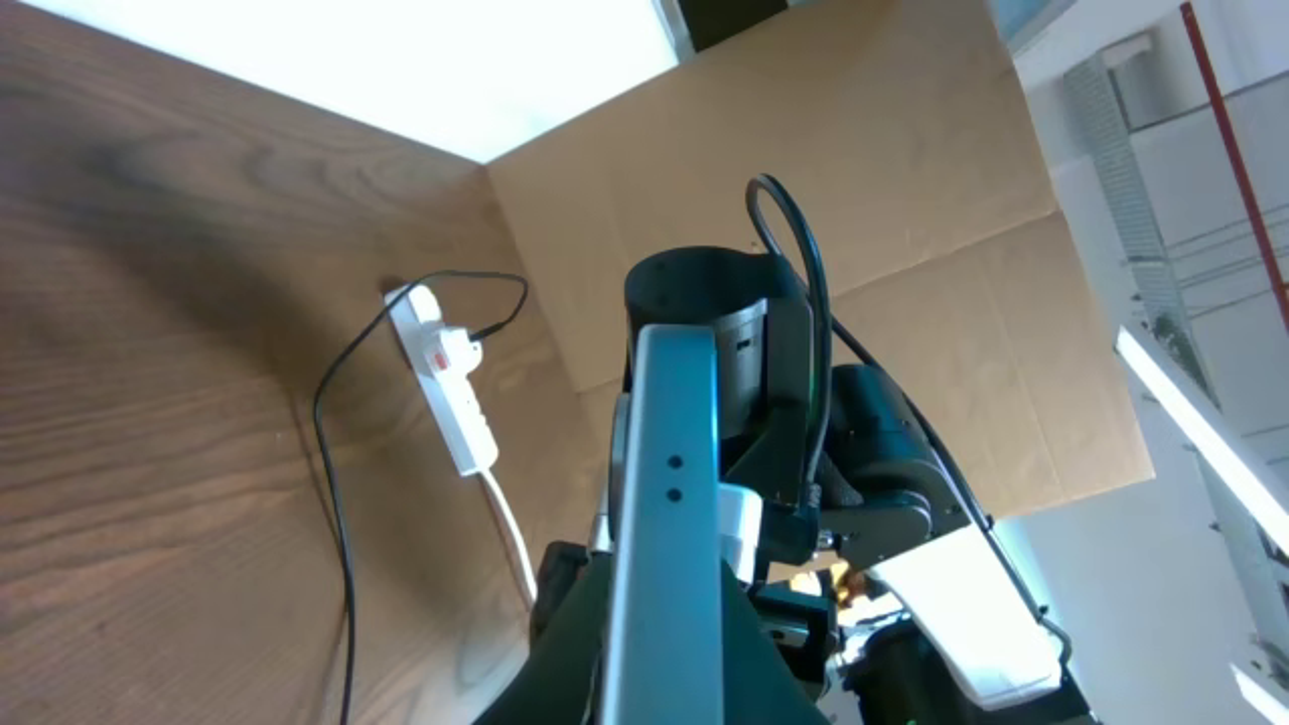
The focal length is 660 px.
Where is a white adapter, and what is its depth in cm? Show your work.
Position in the image: (446, 355)
Edge pixels: (415, 288), (493, 462)
Apparent size = √((493 - 415)² + (462 - 288)²) = 191 px
Real size ≈ 20.4 cm
Depth = focal length · real size / apparent size = 660 · 20.4 / 191 = 70.5 cm
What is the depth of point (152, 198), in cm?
44.7
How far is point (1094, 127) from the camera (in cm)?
338.0
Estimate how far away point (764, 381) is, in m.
0.260
